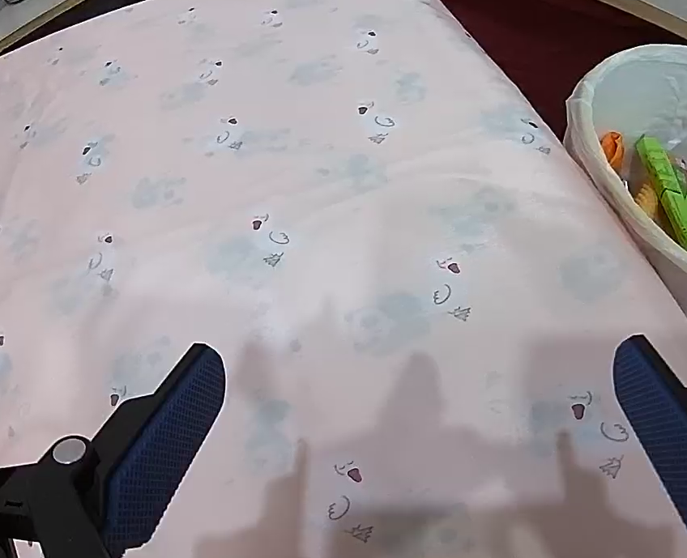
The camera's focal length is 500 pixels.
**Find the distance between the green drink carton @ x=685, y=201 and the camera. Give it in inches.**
11.9 inches

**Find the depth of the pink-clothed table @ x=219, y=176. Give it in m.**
0.282 metres

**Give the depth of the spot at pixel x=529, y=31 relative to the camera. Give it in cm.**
51.8 centimetres

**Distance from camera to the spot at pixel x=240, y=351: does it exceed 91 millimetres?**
Yes

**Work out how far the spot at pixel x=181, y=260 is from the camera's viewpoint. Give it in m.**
0.253 metres

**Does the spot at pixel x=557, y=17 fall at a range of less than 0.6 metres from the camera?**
Yes

